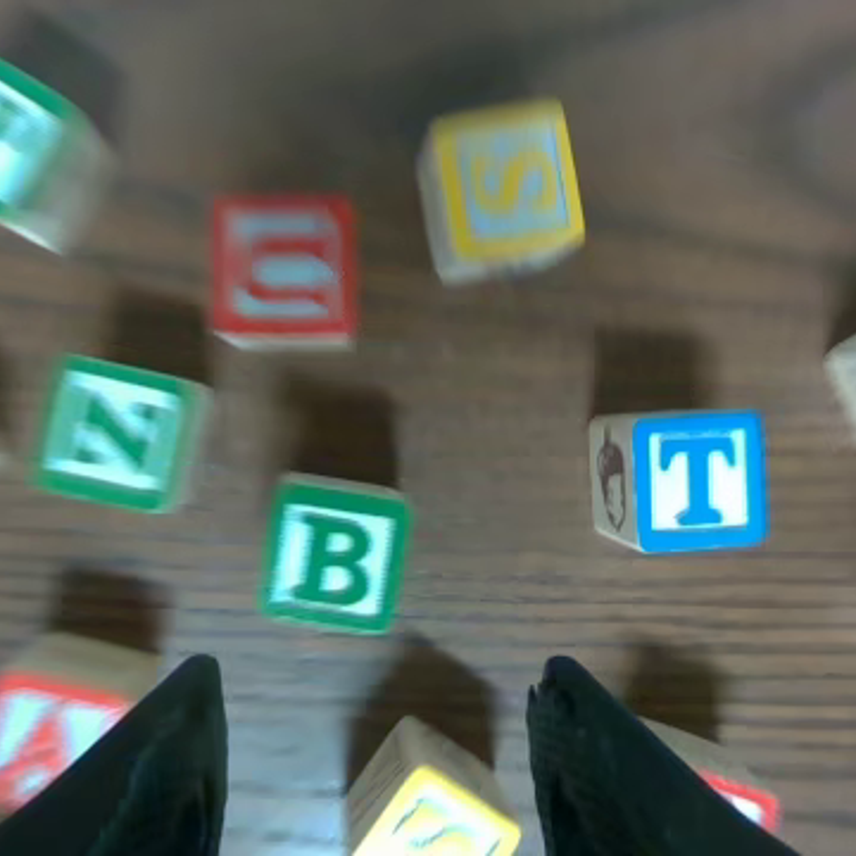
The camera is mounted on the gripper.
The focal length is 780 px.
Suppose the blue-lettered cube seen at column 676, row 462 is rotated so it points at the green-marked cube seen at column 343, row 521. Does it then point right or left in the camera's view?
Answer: Left
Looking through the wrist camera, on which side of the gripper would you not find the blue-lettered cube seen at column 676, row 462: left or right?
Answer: Left
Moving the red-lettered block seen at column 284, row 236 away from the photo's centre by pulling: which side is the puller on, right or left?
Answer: Left
